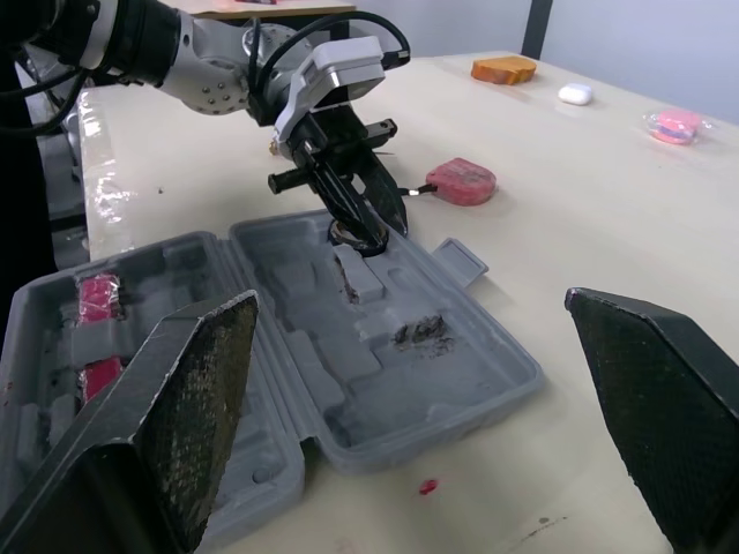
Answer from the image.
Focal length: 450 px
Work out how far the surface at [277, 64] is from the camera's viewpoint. I'd estimate 32.6 centimeters.
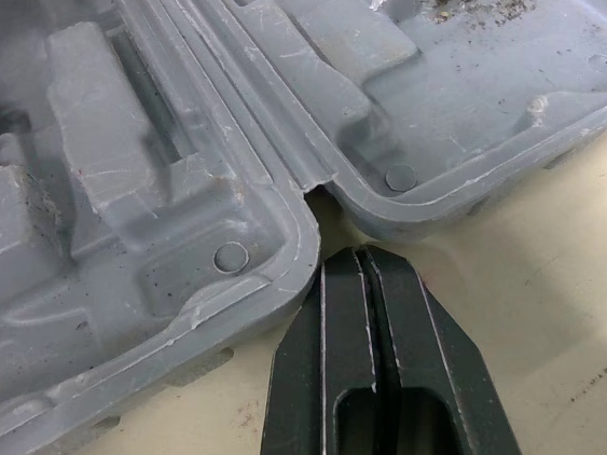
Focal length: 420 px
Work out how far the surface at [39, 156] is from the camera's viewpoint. I'd estimate 11.4 centimeters.
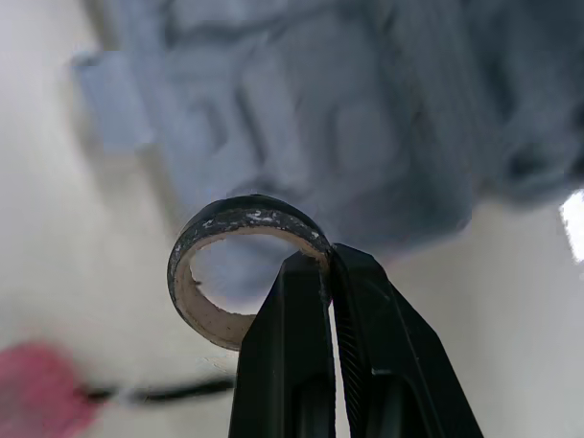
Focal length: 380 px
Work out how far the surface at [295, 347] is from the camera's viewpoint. I'd estimate 6.3 centimeters.
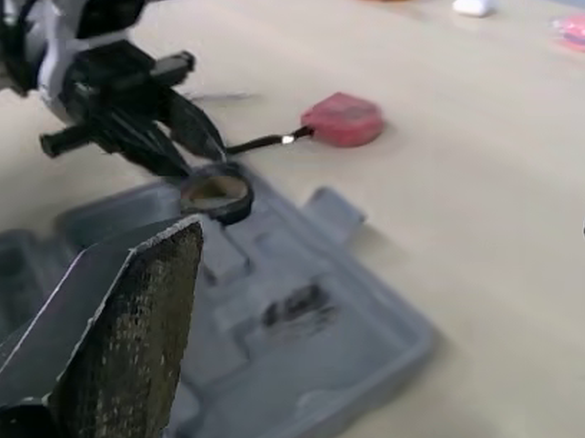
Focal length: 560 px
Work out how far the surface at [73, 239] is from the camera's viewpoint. I'd estimate 32.4 centimeters.
